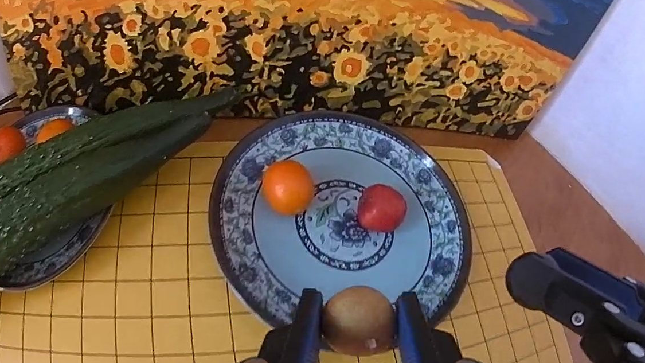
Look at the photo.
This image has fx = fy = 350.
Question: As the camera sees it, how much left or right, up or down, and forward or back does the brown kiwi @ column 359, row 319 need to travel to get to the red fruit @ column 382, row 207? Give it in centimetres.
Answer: 1.6 to the right, then 3.6 up, then 11.1 forward

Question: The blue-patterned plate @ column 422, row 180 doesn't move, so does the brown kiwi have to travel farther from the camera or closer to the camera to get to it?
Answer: farther

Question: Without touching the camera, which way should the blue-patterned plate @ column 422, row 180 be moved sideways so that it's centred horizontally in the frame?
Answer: left

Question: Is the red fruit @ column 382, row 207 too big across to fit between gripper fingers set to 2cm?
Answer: Yes.

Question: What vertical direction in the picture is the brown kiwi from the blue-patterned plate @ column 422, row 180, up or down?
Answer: down

